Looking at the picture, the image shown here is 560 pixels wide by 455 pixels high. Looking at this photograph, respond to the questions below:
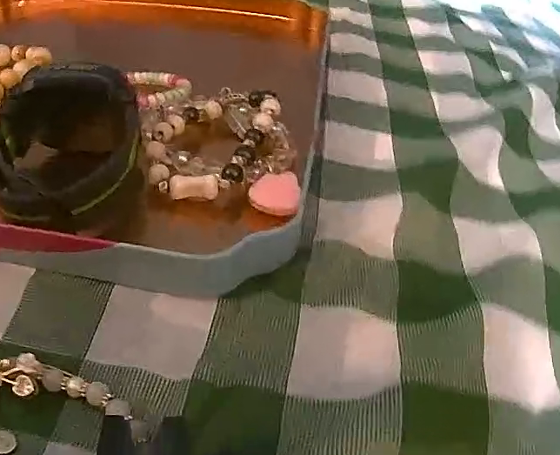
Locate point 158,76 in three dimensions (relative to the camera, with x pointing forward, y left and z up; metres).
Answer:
(0.254, 0.057, 0.076)

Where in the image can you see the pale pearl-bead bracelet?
(9, 427)

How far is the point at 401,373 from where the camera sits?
0.144 meters

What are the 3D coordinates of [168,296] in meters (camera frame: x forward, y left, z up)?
(0.157, 0.033, -0.021)

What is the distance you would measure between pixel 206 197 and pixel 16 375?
0.091 m

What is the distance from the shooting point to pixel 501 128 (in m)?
0.251

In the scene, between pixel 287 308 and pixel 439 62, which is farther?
pixel 439 62

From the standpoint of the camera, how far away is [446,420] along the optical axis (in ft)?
0.435

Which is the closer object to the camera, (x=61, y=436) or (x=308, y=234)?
(x=61, y=436)

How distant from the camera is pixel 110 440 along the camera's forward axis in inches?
3.86

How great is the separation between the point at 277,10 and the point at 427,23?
0.385ft

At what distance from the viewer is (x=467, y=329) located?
0.157 m

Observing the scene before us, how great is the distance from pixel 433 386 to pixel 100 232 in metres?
0.118

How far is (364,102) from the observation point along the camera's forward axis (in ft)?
0.876

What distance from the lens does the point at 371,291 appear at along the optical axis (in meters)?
0.168

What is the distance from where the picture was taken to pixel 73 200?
159mm

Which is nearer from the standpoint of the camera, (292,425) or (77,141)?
(292,425)

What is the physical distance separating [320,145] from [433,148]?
0.054m
